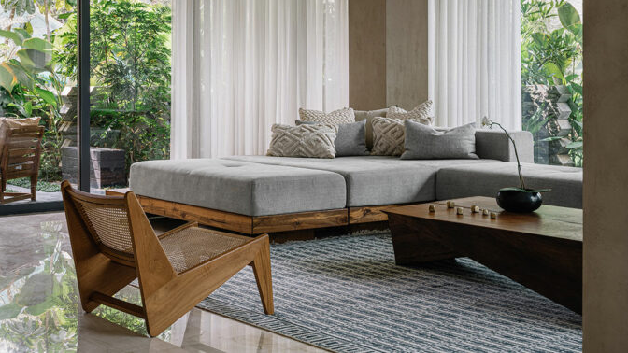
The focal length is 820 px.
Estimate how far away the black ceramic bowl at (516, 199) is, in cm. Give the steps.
Edge pixels: (496, 200), (542, 200)
Physical span ≈ 23.1 cm
Span in pixels = 542 − 496 = 46 px
Depth = focal length × physical span / span in pixels = 820 × 23.1 / 46 = 411.8 cm
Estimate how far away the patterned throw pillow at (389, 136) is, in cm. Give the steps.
Edge pixels: (387, 117), (387, 156)
Physical span ≈ 30.3 cm
Span in pixels = 156 − 117 = 39 px
Depth = focal length × physical span / span in pixels = 820 × 30.3 / 39 = 637.1 cm
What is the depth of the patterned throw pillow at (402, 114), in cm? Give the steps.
Edge pixels: (386, 109), (433, 115)
Physical span ≈ 37.7 cm
Span in pixels = √((433 − 386)² + (115 − 109)²) = 47 px
Depth = focal length × physical span / span in pixels = 820 × 37.7 / 47 = 657.7 cm
